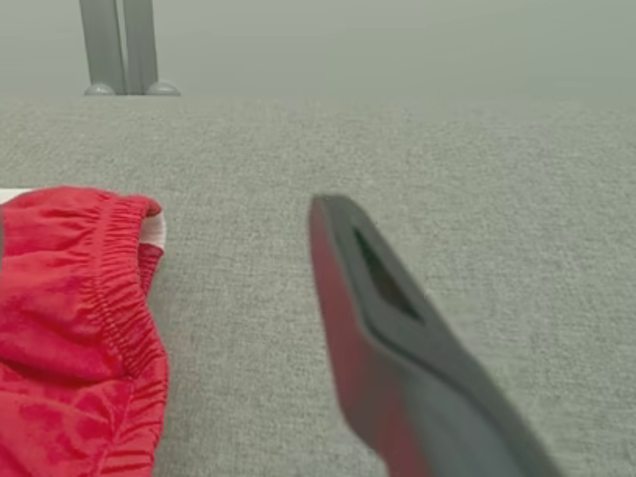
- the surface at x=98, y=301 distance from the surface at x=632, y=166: 28.2 centimetres
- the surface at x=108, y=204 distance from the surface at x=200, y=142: 14.0 centimetres
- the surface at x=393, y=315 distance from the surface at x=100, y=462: 14.9 centimetres
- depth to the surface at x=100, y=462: 21.3 centimetres
